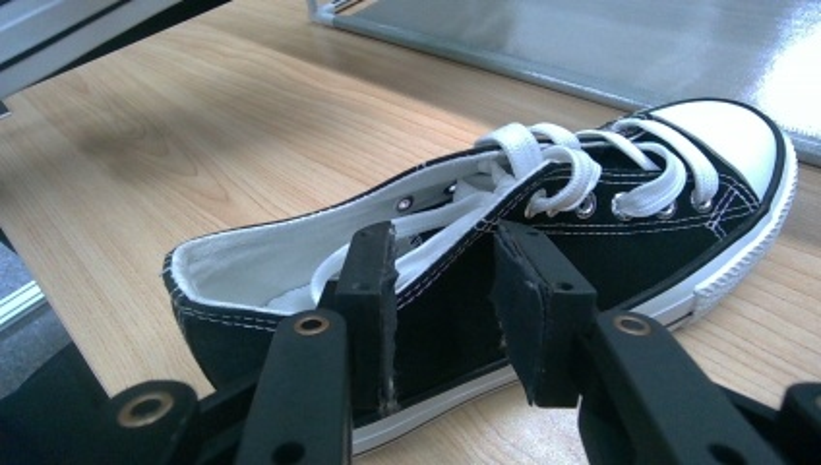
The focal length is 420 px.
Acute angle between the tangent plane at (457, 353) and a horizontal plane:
59 degrees
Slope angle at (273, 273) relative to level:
87 degrees
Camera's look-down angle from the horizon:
48 degrees
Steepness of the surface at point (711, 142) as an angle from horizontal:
13 degrees
